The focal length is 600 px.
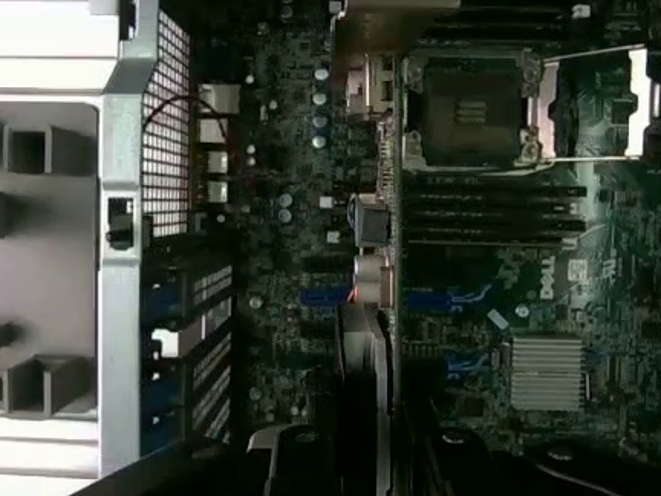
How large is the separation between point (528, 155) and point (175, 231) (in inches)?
8.30

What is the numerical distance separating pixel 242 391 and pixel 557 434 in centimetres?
19.9

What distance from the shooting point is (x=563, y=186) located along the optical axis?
362 millimetres

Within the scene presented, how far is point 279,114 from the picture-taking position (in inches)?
14.62

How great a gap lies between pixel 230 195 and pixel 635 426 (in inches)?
11.31

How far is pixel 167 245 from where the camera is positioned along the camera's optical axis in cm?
31.0

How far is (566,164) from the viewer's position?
0.362m

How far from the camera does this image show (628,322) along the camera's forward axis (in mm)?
368

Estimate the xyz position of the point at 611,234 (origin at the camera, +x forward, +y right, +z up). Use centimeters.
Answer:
(36.4, 17.1, 0.8)

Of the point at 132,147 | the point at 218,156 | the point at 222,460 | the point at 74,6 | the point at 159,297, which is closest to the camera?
the point at 222,460

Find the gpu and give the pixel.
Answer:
[369, 303]

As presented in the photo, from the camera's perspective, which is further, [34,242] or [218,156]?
[34,242]

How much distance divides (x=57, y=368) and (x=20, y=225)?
0.100 metres

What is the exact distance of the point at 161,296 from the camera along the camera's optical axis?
0.266 meters

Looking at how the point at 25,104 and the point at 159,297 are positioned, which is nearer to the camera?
the point at 159,297

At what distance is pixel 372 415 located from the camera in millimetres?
139

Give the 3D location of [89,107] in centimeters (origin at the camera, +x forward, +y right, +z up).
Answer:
(39.4, -16.0, 9.3)

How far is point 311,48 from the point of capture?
14.43 inches
